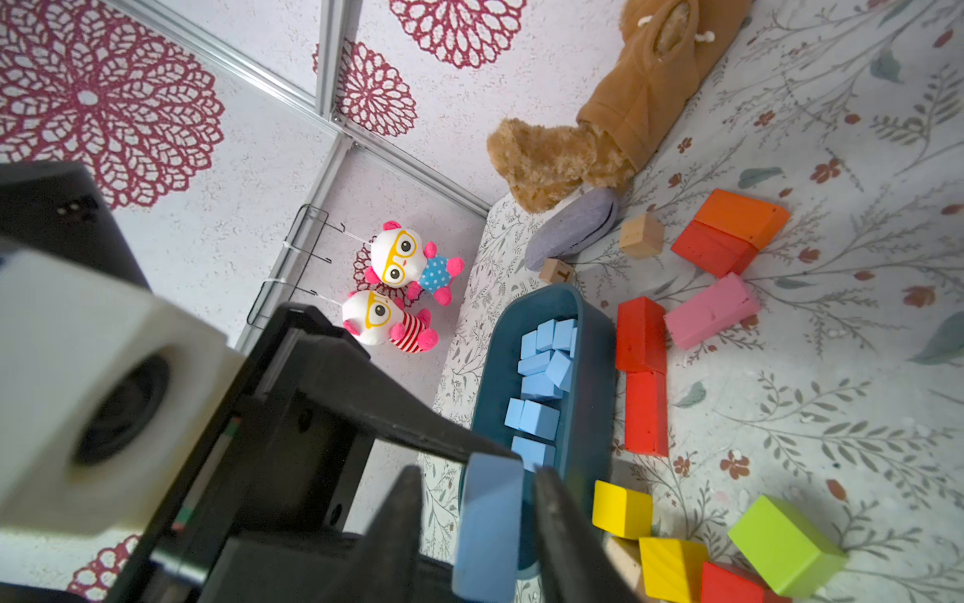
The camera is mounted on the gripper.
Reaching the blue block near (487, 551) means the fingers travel 2mm to the right, 9mm down and 11mm back.
